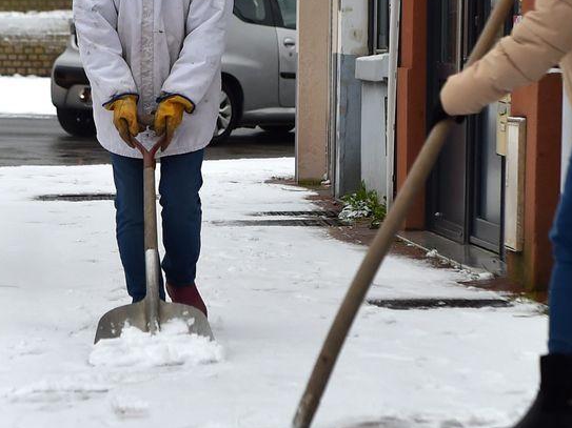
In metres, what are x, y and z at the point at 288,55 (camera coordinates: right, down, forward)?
(0.02, -1.59, 18.26)

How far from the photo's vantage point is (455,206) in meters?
8.83

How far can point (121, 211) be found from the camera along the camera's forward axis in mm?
6141

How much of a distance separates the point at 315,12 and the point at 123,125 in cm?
746

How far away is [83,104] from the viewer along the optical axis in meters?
18.7

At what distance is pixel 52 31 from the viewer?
3715 centimetres

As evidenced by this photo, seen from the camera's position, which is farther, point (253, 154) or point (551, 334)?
point (253, 154)

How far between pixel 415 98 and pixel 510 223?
6.53 ft

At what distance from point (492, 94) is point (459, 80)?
0.09 metres

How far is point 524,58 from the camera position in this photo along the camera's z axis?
4016mm

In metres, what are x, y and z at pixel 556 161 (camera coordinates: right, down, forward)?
(1.06, -0.21, 7.10)

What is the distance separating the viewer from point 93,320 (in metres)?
6.57

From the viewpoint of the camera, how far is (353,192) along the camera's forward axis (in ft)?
37.4

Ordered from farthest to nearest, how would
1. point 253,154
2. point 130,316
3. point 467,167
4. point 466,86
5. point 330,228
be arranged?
point 253,154, point 330,228, point 467,167, point 130,316, point 466,86

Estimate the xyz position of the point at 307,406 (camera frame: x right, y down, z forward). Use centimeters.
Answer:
(5, 46, 437)

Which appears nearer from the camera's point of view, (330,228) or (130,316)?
(130,316)

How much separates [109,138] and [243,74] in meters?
12.2

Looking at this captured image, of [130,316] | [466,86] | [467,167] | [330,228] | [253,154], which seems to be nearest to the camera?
[466,86]

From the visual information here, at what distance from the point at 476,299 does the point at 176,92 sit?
173 centimetres

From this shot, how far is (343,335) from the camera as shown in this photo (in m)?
4.31

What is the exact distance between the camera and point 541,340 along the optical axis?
19.8ft

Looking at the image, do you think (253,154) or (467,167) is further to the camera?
(253,154)

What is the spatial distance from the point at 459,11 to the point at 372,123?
2560 mm
